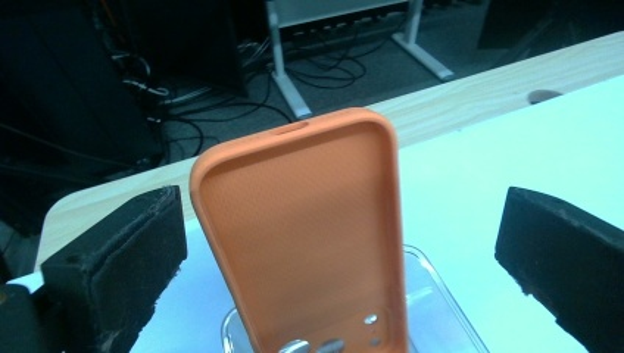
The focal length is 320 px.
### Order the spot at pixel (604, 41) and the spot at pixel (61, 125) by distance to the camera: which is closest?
the spot at pixel (604, 41)

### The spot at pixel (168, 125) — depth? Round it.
approx. 143 centimetres

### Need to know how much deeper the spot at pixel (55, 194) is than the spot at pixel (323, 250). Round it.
approx. 93 centimetres

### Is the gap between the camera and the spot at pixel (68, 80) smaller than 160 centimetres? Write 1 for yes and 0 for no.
1

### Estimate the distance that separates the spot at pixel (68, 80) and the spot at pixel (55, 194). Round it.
approx. 41 centimetres

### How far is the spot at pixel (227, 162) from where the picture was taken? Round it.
approx. 11 centimetres

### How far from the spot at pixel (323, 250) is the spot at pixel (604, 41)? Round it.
approx. 56 centimetres

